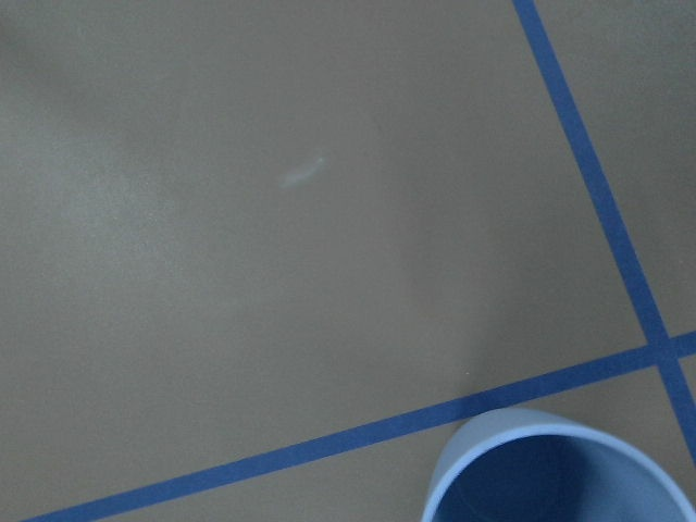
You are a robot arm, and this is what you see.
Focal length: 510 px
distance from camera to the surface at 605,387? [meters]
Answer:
Around 0.238 meters
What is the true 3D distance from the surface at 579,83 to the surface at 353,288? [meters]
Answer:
Around 0.156 meters
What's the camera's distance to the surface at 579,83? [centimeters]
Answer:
Around 25.8 centimeters
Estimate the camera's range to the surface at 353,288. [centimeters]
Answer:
Around 26.3 centimeters
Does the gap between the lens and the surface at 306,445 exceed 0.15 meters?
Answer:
Yes
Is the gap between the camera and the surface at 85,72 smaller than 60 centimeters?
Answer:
Yes
